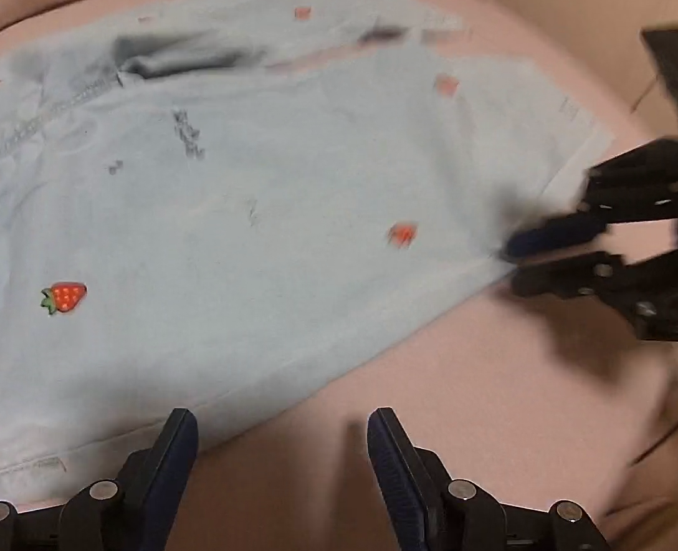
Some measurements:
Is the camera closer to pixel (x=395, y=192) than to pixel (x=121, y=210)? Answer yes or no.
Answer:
no
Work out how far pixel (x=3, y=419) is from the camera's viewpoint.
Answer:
3.7in
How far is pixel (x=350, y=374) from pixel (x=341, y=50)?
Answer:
10.1in
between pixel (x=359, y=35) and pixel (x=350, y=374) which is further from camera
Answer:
pixel (x=359, y=35)
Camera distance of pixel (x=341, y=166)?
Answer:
7.7in
